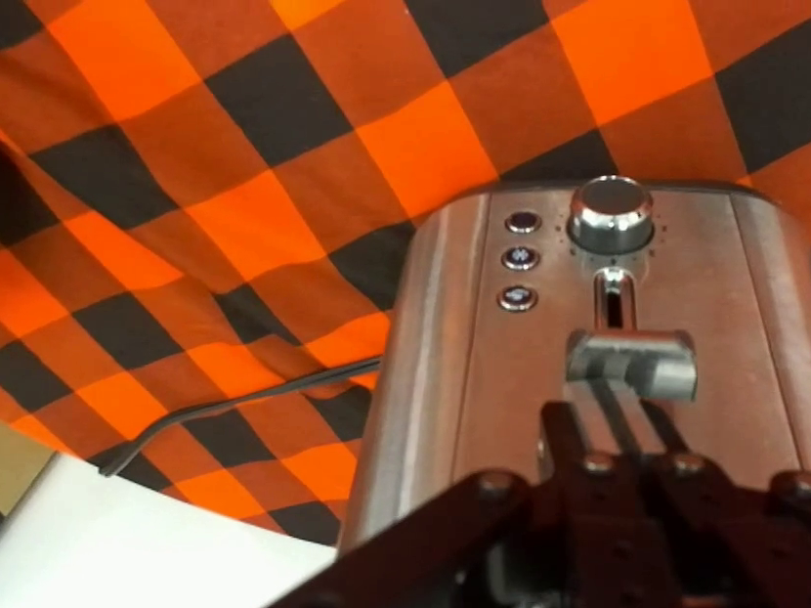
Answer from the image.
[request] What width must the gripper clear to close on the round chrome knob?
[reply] About 1.0 inches across.
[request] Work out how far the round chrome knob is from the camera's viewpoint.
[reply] I'd estimate 8.6 inches.
